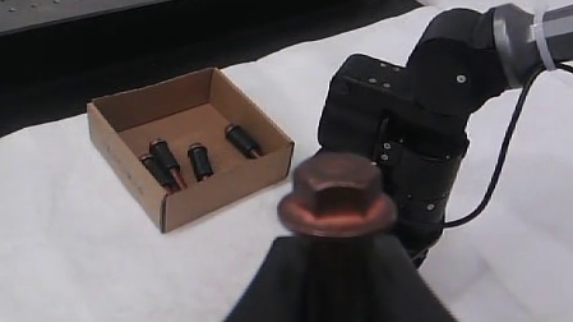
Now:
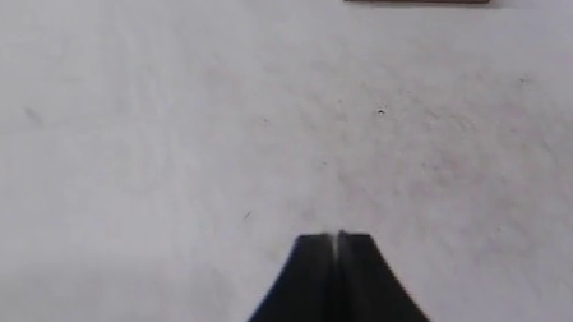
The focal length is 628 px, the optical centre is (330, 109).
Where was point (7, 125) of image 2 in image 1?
out of view
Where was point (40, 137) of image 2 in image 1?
out of view
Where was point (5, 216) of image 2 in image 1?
out of view
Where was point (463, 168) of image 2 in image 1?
out of view
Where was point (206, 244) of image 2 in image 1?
out of view
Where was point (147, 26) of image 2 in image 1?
out of view
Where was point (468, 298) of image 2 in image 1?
out of view
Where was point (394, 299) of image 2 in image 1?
on the gripper
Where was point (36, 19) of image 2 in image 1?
out of view
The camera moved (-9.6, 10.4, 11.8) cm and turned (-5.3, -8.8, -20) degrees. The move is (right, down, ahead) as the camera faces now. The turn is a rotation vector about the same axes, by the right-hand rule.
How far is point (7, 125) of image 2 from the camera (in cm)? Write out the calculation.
Same point in image 1: out of view, so can't triangulate
Depth by eye ≈ 33.1 cm
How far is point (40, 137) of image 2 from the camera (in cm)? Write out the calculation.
Same point in image 1: out of view, so can't triangulate
Depth by eye ≈ 33.3 cm
